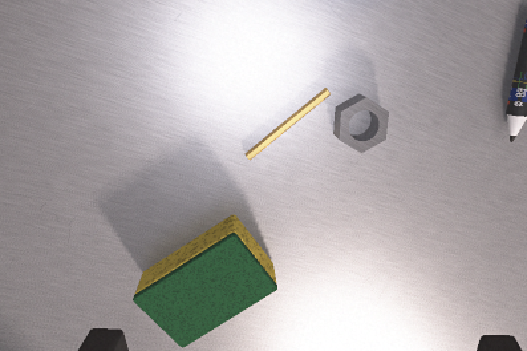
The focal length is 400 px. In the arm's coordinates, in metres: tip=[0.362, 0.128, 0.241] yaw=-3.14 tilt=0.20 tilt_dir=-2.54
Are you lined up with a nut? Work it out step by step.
Nut: at (373, 129)
Spot straight below the gripper: (252, 121)
Gap right in the picture ≈ 0.098 m
Gap up in the picture ≈ -0.007 m
Picture right, in the arm's axes = (cos(yaw), sin(yaw)) = (cos(-3.14), sin(-3.14)) = (-1.000, -0.002)
Picture up, in the arm's axes = (-sin(yaw), cos(yaw)) = (0.002, -1.000)
Move = gap right × picture right + gap up × picture up = 0.098 × (-1.000, -0.002) + (-0.007) × (0.002, -1.000) = (-0.098, 0.007) m
New position = tip + move = (0.362, 0.128) + (-0.098, 0.007) = (0.264, 0.135) m
Length of the move = √((-0.098)² + 0.007²) = 0.098 m
Lined up (within 0.02 m)? 0.098 ≥ 0.02, so no
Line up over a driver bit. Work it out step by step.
Driver bit: at (288, 124)
Spot straight below the gripper: (252, 121)
Gap right in the picture ≈ 0.029 m
Gap up in the picture ≈ -0.002 m
Picture right, in the arm's axes = (cos(yaw), sin(yaw)) = (cos(-3.14), sin(-3.14)) = (-1.000, -0.002)
Picture up, in the arm's axes = (-sin(yaw), cos(yaw)) = (0.002, -1.000)
Move = gap right × picture right + gap up × picture up = 0.029 × (-1.000, -0.002) + (-0.002) × (0.002, -1.000) = (-0.029, 0.002) m
New position = tip + move = (0.362, 0.128) + (-0.029, 0.002) = (0.333, 0.130) m
Length of the move = √((-0.029)² + 0.002²) = 0.029 m
Lined up to begin with (within 0.02 m)? 0.029 ≥ 0.02, so no
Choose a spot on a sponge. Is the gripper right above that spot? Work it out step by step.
Sponge: at (206, 282)
Spot straight below the gripper: (252, 121)
Gap right in the picture ≈ -0.042 m
Gap up in the picture ≈ -0.121 m
Picture right, in the arm's axes = (cos(yaw), sin(yaw)) = (cos(-3.14), sin(-3.14)) = (-1.000, -0.002)
Picture up, in the arm's axes = (-sin(yaw), cos(yaw)) = (0.002, -1.000)
Move = gap right × picture right + gap up × picture up = -0.042 × (-1.000, -0.002) + (-0.121) × (0.002, -1.000) = (0.042, 0.121) m
New position = tip + move = (0.362, 0.128) + (0.042, 0.121) = (0.404, 0.249) m
Length of the move = √(0.042² + 0.121²) = 0.128 m
Lined up (within 0.02 m)? 0.128 ≥ 0.02, so no
